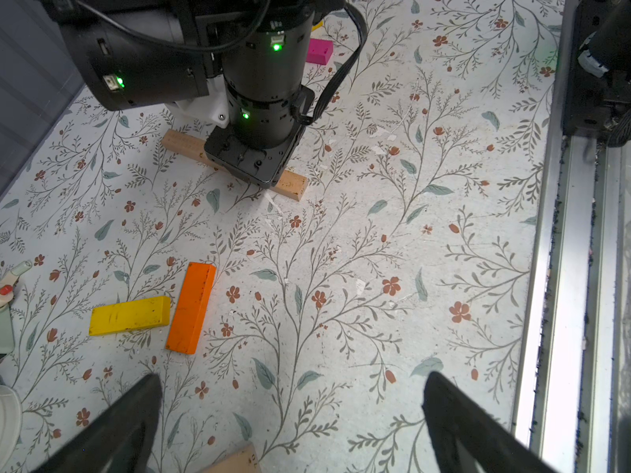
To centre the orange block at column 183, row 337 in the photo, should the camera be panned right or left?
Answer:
Left
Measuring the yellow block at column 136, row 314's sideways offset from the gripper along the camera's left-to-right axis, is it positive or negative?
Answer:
Negative
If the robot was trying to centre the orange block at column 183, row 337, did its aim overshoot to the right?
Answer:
Yes
